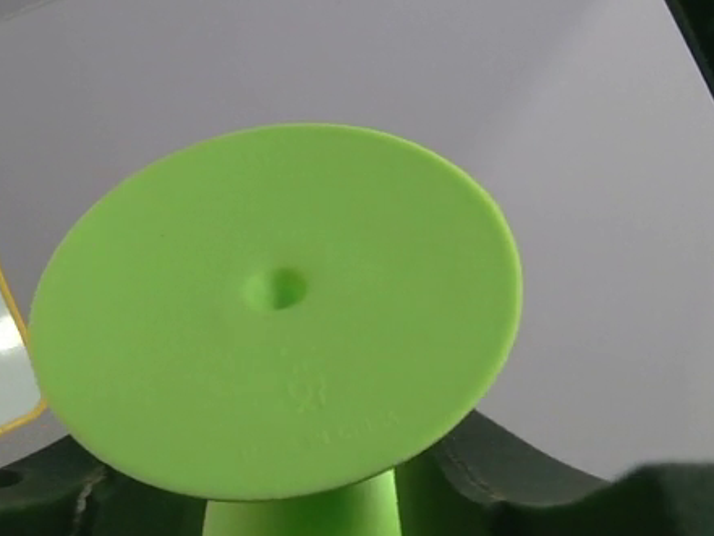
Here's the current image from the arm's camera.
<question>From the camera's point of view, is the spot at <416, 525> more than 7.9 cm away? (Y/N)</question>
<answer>Y</answer>
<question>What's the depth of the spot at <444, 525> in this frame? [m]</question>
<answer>0.076 m</answer>
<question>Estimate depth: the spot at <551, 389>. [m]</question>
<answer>0.648 m</answer>
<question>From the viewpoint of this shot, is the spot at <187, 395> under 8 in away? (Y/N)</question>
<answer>Y</answer>
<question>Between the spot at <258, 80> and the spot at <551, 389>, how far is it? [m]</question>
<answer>0.445 m</answer>
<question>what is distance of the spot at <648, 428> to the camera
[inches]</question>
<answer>25.3 in</answer>
